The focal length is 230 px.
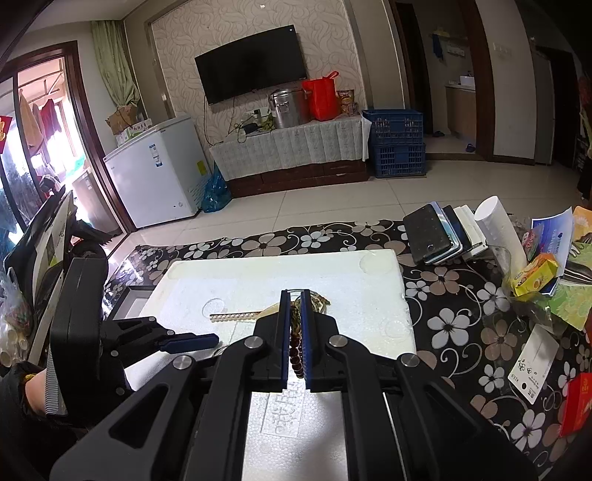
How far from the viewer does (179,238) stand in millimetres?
1570

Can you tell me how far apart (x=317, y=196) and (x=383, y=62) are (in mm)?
1280

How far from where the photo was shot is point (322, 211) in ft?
4.592

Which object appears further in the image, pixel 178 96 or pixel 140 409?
pixel 178 96

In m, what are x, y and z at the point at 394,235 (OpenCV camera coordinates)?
(0.204, -0.016, 0.427)

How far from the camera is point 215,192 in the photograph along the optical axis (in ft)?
5.914

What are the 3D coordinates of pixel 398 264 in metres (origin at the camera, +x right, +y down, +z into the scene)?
(0.123, 0.025, 0.245)

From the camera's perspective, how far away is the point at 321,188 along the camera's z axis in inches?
65.21

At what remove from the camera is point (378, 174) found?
1.588 metres

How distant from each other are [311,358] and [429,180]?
182.5cm

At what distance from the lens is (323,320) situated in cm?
9.5

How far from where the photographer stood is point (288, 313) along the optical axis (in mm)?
99

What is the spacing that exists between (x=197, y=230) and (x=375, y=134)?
4.837 ft

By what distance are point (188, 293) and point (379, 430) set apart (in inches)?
11.53

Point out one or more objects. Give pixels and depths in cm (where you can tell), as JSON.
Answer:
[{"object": "bracelet", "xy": [295, 348]}, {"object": "floral black tablecloth", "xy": [463, 296], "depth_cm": 27.4}]

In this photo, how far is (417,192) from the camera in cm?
136.3

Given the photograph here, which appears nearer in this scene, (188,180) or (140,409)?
(140,409)

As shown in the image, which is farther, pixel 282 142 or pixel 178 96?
pixel 178 96
